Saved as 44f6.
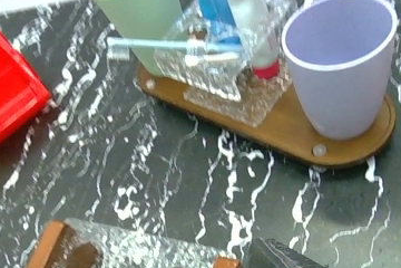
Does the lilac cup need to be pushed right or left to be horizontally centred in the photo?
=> left
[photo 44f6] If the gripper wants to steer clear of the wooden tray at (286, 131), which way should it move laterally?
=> left
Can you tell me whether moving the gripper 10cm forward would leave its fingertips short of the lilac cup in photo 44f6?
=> yes
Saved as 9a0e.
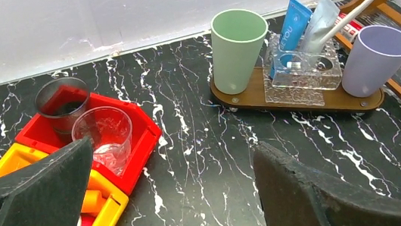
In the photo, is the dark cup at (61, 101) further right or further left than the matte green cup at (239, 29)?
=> left
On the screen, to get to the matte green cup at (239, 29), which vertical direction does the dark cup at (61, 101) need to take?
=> up
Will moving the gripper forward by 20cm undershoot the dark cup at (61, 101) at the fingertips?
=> yes
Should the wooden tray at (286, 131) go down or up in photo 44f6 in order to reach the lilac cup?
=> up
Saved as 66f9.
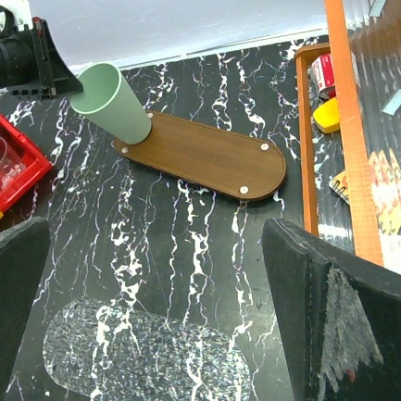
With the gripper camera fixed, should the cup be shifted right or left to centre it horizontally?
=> right
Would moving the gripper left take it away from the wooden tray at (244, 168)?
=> yes
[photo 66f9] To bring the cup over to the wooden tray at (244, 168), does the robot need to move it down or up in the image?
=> down
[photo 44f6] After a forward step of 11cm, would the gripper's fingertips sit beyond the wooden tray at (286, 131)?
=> no
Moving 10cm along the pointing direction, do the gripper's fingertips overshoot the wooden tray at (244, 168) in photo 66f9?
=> no
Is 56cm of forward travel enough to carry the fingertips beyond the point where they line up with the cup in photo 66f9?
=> yes
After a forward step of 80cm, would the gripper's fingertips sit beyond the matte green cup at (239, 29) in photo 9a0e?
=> yes
